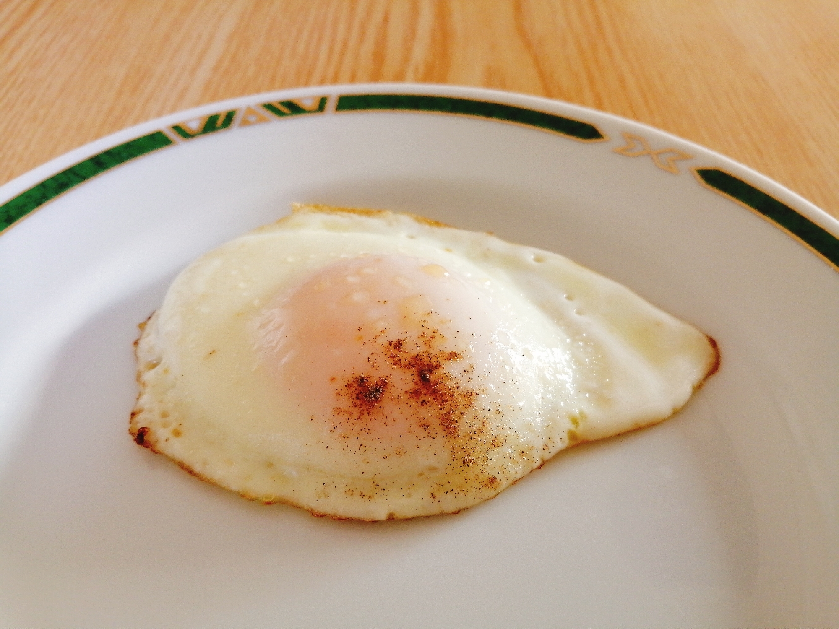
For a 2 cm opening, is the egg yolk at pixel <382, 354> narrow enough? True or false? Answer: false
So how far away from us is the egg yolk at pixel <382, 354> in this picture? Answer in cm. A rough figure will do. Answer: 13 cm
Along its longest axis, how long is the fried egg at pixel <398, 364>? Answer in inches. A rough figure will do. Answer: 5 in
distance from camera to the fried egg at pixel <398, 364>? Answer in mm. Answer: 126 mm
